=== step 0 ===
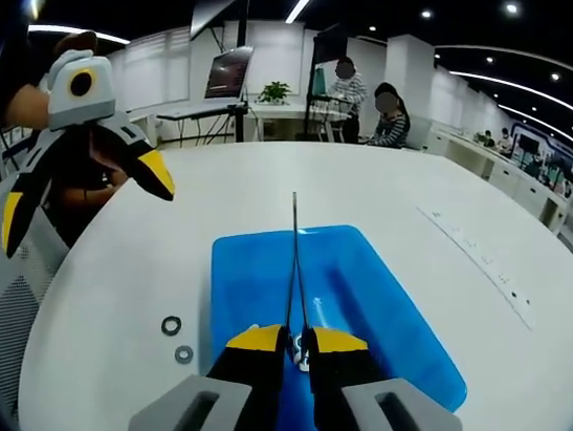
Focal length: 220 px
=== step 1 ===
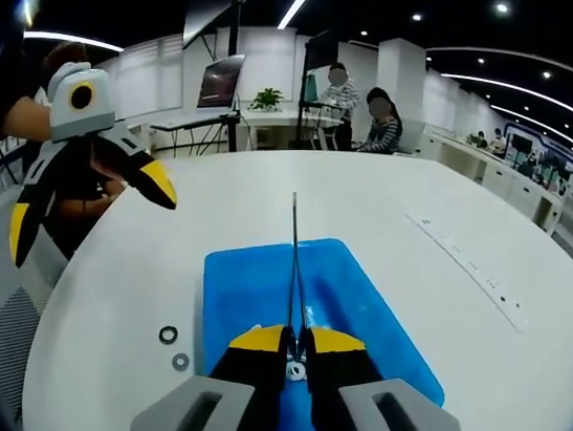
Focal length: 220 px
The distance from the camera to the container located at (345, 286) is 7.1 inches.
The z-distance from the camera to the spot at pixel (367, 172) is 22.4 inches.
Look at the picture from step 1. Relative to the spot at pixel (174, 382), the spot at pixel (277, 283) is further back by 3.4 inches.
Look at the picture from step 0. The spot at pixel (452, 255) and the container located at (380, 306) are 7.2 inches apart.
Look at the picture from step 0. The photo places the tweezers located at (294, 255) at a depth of 7.2 inches.
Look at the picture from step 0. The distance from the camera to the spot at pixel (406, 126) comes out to 65.6 inches.
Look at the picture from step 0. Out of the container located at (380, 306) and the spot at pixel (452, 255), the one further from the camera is the spot at pixel (452, 255).
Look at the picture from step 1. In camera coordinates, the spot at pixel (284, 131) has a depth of 107.9 inches.
